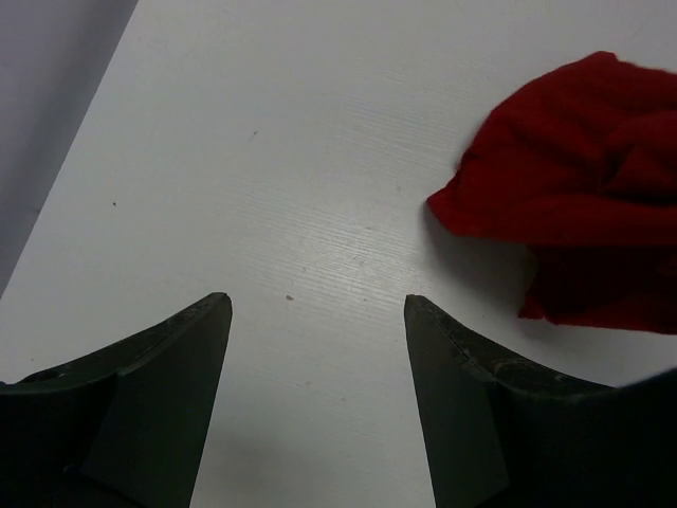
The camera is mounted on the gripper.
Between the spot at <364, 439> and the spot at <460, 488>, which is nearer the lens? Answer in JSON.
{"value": "spot at <460, 488>"}

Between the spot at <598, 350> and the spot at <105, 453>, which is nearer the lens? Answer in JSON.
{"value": "spot at <105, 453>"}

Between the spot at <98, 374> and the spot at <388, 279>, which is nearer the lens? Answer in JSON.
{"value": "spot at <98, 374>"}

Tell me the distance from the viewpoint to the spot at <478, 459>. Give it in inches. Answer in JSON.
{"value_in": 3.0}

